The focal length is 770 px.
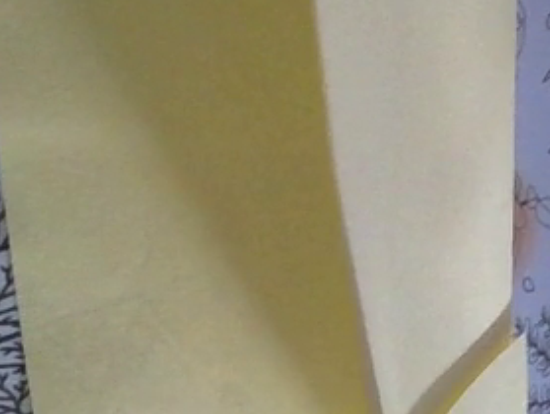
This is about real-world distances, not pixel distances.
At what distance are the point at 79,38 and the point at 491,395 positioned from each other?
10.7 centimetres

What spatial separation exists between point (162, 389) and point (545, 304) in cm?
9.1

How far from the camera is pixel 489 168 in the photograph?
0.485 ft

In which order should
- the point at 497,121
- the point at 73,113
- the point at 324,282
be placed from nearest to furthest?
the point at 73,113 → the point at 324,282 → the point at 497,121

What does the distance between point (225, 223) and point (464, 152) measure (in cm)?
5.1

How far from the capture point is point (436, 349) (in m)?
0.143

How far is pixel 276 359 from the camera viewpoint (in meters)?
0.124

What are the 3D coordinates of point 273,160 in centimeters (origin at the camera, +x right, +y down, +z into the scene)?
(0.0, -0.7, 11.9)

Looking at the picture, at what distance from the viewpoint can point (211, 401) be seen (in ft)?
0.394

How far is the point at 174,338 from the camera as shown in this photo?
11.5 centimetres

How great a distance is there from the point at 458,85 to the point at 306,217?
0.133 ft

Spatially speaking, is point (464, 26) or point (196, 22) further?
point (464, 26)

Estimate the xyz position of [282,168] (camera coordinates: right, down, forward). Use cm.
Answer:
(0.1, -0.6, 12.0)

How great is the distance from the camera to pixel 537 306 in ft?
0.537

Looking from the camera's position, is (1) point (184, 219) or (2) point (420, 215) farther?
(2) point (420, 215)

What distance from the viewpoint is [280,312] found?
123 millimetres

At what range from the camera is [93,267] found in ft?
0.355

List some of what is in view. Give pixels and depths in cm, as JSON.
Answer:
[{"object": "paper", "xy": [217, 144], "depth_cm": 11.4}]
